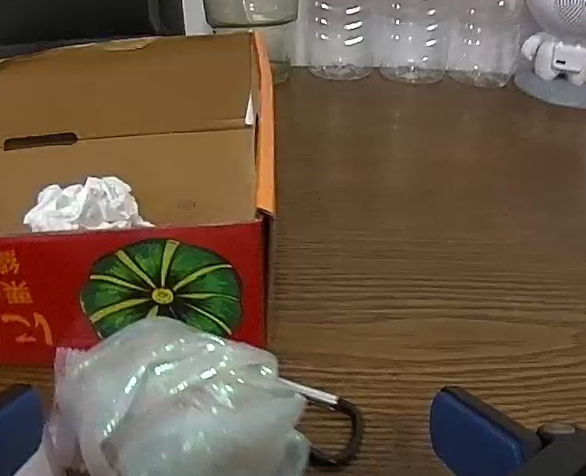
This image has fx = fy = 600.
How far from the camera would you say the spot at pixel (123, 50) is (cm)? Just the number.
37.5

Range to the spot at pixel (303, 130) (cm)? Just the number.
42.2

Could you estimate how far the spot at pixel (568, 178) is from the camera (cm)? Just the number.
36.7

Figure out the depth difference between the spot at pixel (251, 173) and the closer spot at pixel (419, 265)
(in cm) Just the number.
7.4

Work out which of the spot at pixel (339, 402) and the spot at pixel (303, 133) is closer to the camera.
spot at pixel (339, 402)

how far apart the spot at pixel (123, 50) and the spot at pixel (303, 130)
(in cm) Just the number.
13.8

